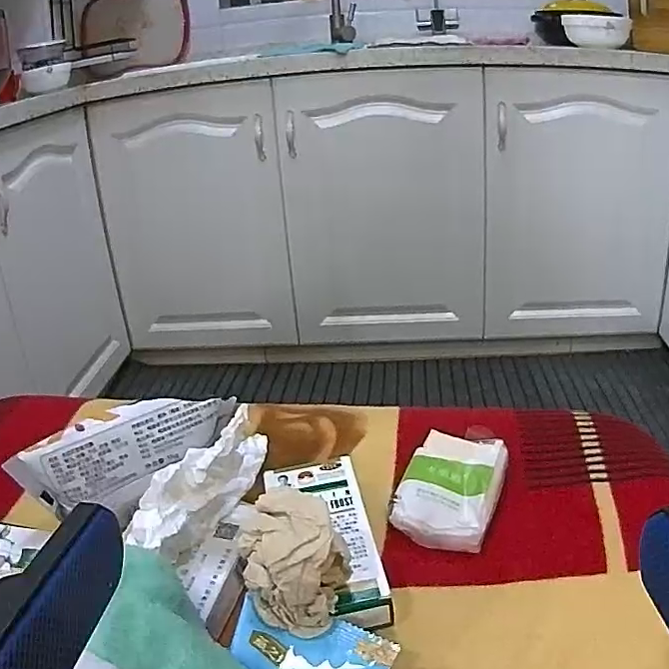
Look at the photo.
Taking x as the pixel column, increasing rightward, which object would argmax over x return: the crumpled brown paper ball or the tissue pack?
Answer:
the tissue pack
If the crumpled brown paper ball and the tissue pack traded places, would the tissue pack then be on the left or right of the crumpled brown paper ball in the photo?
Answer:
left
